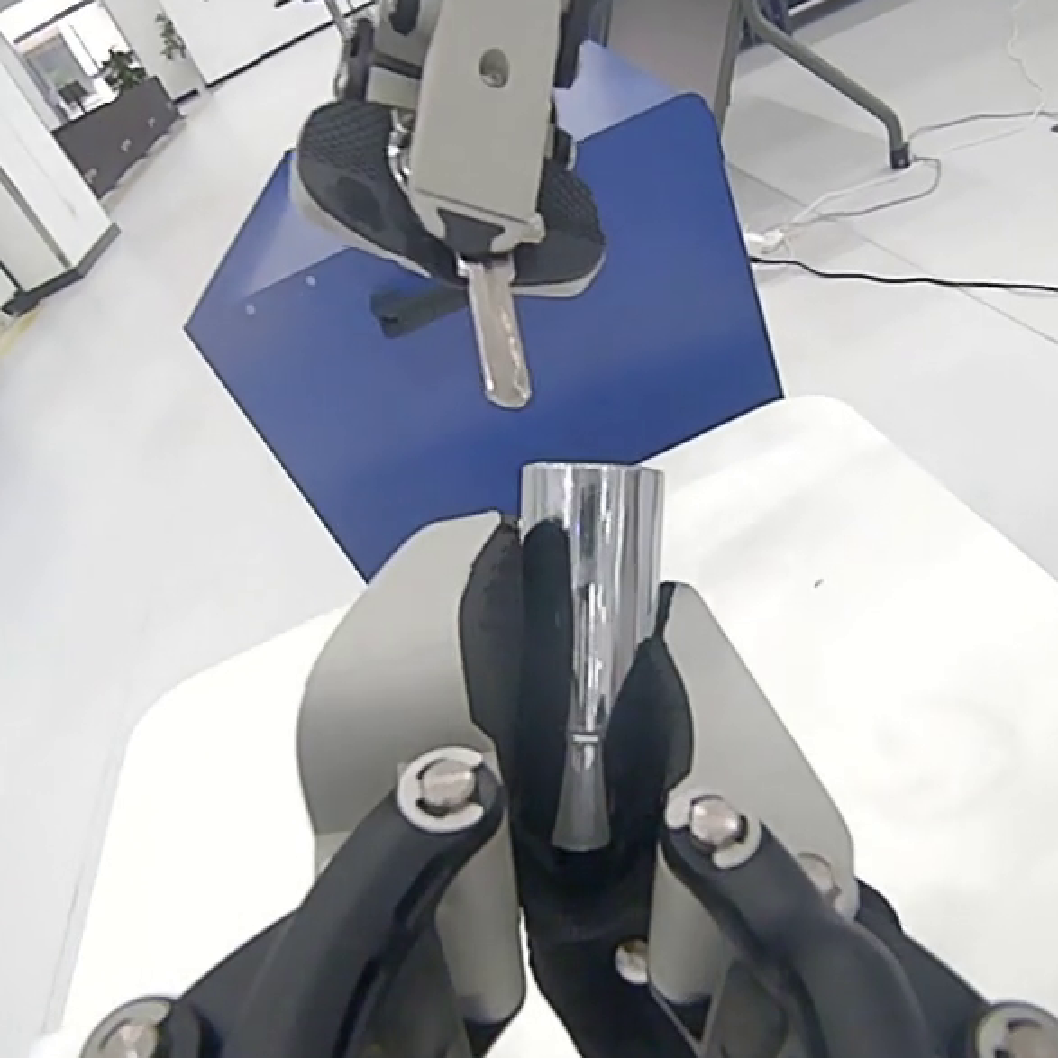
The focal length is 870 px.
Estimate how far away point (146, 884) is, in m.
0.532
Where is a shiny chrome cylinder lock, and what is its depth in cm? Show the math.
Position in the image: (588, 579)
Edges: (578, 851), (593, 464)
Size in the image = √((593 − 578)² + (851 − 464)²) = 387 px
Actual size ≈ 5.2 cm
Depth = focal length × actual size ÷ size in the image = 870 × 5.2 ÷ 387 = 11.7 cm
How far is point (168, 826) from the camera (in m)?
0.564
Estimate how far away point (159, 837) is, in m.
0.560
